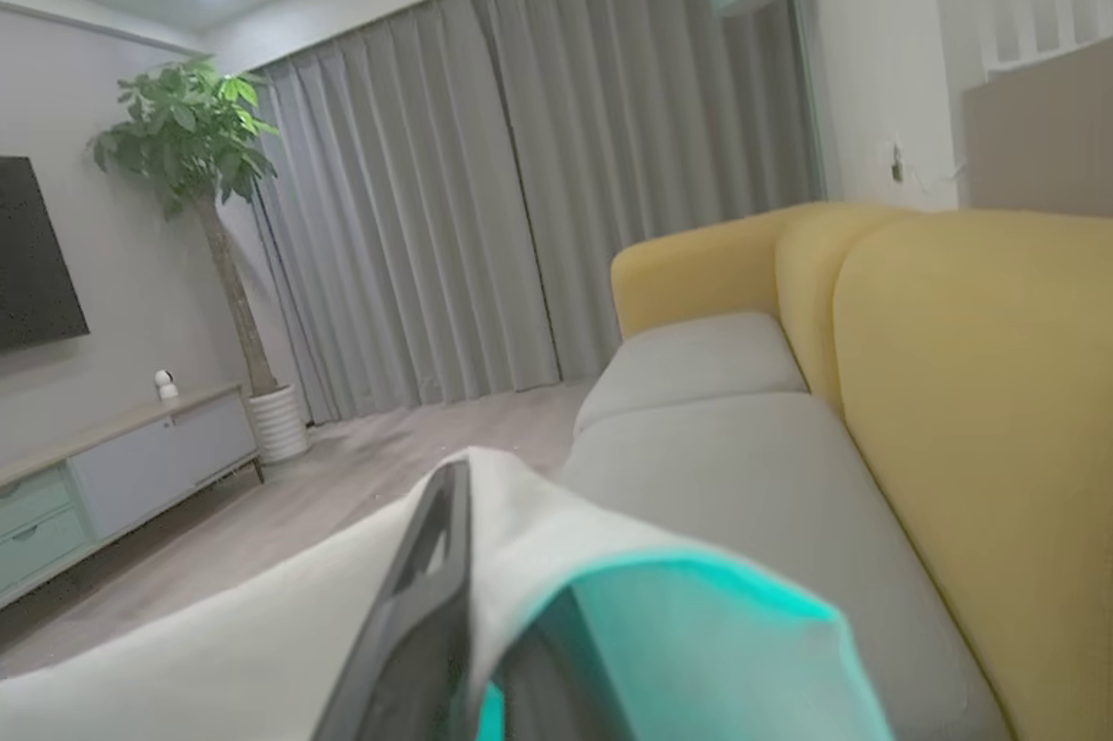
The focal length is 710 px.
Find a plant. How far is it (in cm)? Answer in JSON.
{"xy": [183, 143], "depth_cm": 327.8}
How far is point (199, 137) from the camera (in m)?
3.281
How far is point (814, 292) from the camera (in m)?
1.598
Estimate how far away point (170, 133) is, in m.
3.231
